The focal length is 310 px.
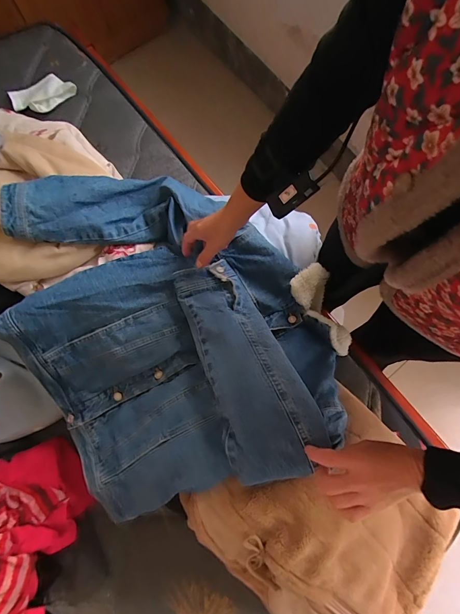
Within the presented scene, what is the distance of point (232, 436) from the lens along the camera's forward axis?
452 mm

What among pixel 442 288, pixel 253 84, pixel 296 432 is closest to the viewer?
pixel 442 288

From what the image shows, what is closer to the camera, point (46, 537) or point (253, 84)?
point (46, 537)

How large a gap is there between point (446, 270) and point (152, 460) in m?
0.521

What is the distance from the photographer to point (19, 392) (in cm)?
68.3

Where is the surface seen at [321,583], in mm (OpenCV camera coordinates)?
(143, 427, 477)

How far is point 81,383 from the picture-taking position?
2.038 feet

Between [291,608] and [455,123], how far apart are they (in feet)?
2.192

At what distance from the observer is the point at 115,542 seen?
67.4cm

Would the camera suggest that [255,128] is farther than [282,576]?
Yes

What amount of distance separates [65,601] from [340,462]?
26.74 inches

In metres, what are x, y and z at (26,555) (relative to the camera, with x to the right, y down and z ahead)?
(-0.380, 0.466, 0.589)

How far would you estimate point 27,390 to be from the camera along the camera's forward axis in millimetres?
686

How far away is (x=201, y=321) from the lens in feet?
1.807

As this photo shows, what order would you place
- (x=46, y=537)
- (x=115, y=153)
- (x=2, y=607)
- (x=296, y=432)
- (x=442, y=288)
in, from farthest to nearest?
(x=115, y=153), (x=46, y=537), (x=2, y=607), (x=296, y=432), (x=442, y=288)

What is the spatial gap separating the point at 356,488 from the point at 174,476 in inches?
11.29

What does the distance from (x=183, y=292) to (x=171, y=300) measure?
4.8 centimetres

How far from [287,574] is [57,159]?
876 mm

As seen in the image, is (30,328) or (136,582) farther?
(136,582)

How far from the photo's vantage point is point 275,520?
0.481 meters

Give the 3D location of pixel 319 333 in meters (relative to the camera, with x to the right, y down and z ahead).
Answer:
(0.177, 0.052, 0.606)

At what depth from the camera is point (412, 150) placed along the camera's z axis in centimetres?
19.7

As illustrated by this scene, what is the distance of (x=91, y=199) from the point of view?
61.3cm
